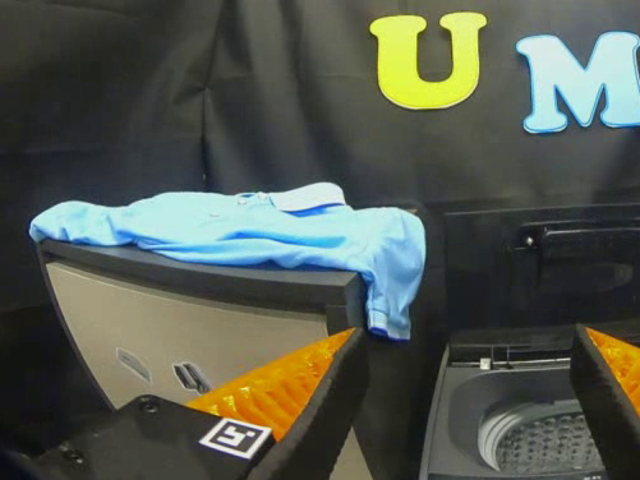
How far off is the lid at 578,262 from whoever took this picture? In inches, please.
16.3 in.

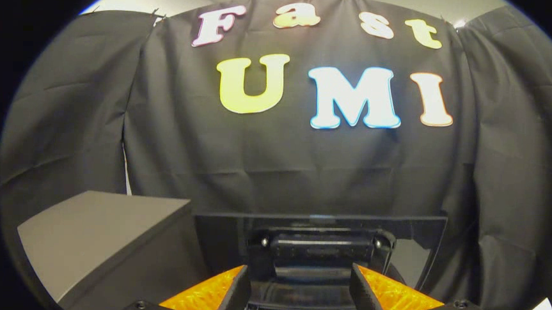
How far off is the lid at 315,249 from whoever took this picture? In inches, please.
8.6 in.

